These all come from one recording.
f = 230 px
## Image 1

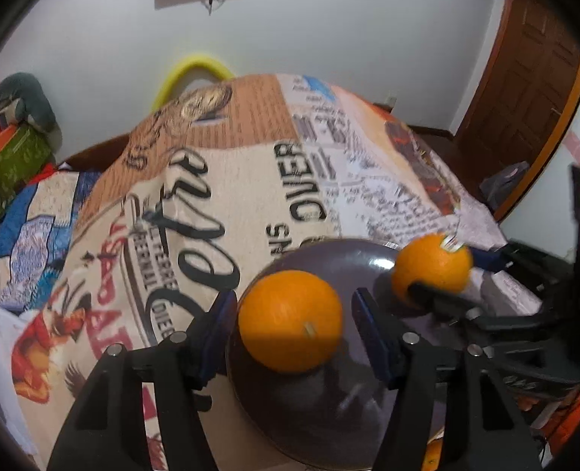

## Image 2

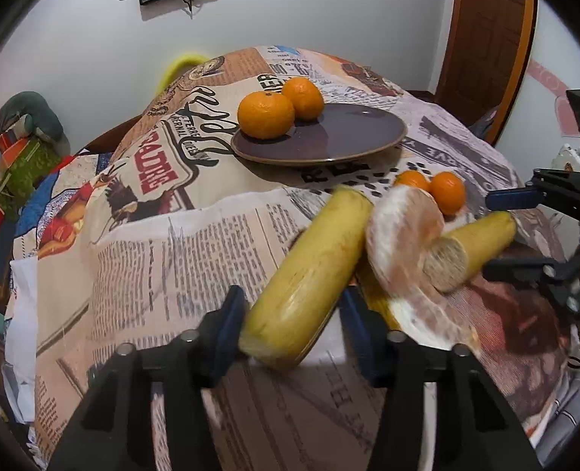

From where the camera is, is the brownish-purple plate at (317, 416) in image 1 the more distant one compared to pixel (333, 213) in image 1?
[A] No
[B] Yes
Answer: [A]
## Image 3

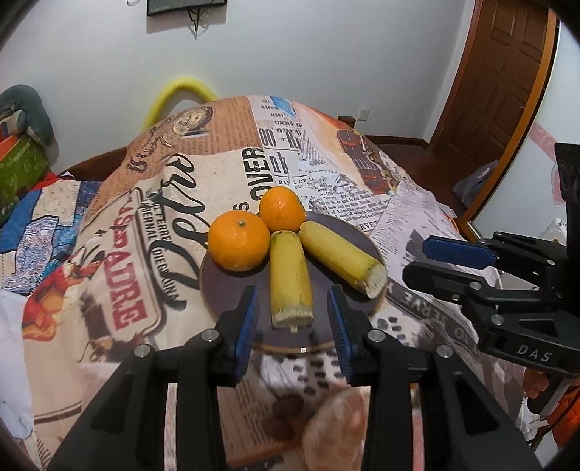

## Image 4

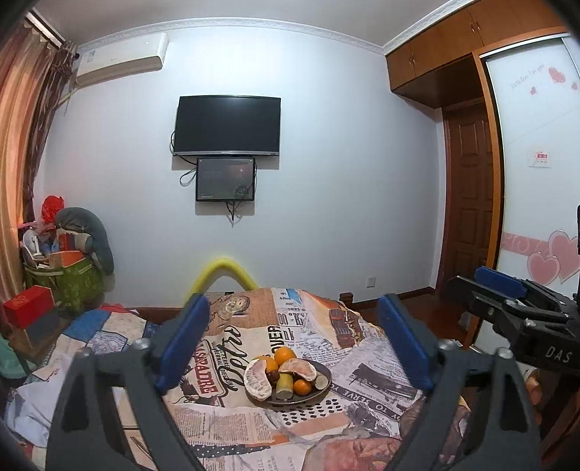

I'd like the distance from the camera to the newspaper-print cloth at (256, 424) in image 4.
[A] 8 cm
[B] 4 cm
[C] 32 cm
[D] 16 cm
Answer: [C]
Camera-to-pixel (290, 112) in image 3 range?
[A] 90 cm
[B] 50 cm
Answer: [B]
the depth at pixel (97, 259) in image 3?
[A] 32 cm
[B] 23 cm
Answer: [B]
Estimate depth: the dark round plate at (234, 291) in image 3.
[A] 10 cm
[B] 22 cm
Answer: [B]
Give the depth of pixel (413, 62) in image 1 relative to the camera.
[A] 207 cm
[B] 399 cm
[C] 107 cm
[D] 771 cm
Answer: [C]
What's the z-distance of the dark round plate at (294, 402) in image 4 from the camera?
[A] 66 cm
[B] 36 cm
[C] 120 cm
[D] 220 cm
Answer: [B]
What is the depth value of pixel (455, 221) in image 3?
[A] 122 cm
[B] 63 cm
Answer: [A]
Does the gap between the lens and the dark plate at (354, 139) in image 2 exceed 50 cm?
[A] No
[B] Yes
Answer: [A]
